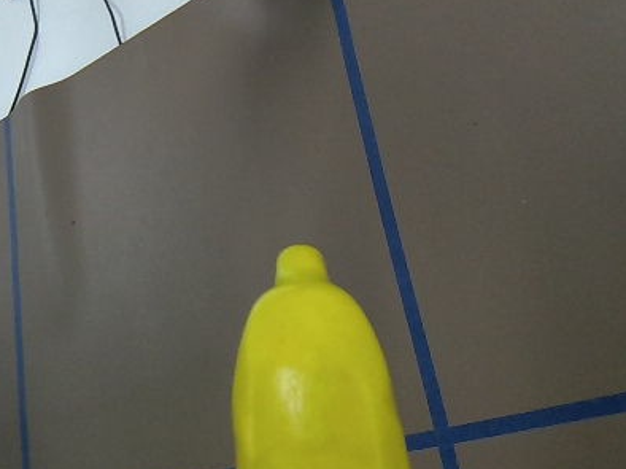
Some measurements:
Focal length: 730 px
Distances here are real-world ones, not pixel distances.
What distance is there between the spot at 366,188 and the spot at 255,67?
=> 152 millimeters.
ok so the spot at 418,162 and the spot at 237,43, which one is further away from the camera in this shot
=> The spot at 237,43.
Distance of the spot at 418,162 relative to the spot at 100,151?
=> 320 millimeters.
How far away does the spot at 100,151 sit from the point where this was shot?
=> 671 millimeters.
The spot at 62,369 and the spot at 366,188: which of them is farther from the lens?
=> The spot at 62,369.
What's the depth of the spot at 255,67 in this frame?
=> 590 millimeters.
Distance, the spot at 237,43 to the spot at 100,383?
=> 310 millimeters.
